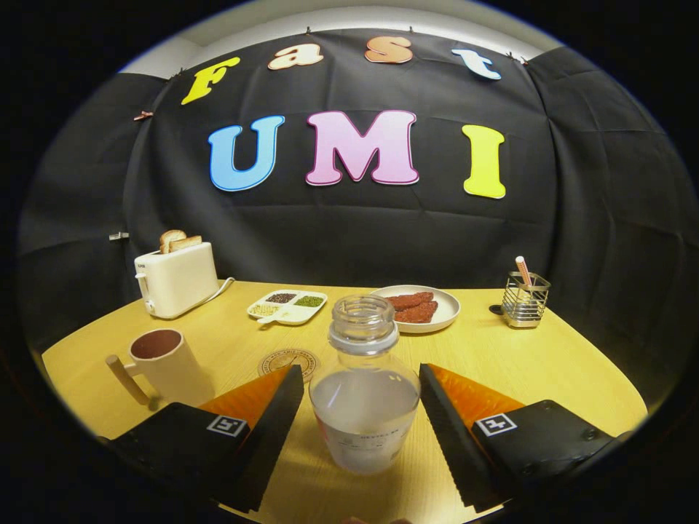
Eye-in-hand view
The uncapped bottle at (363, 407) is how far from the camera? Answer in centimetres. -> ~10.0 centimetres
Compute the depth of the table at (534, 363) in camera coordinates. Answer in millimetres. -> ~244 millimetres
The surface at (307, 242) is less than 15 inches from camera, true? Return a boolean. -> false
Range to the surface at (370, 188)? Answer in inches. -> ~26.9 inches
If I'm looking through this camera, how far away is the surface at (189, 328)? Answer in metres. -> ~0.400 metres
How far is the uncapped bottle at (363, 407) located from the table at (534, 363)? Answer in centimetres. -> ~31.9 centimetres
